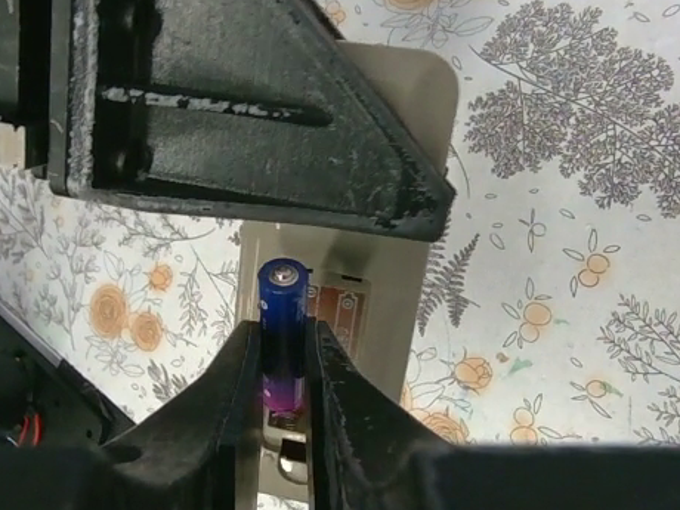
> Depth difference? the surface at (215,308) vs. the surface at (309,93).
10.8 inches.
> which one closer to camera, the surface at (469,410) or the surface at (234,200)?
The surface at (234,200).
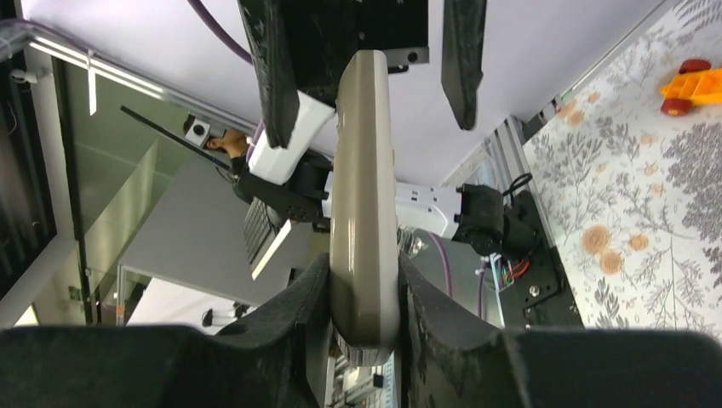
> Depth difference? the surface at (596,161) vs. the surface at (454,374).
18.6 inches.
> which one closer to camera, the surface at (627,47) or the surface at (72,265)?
The surface at (627,47).
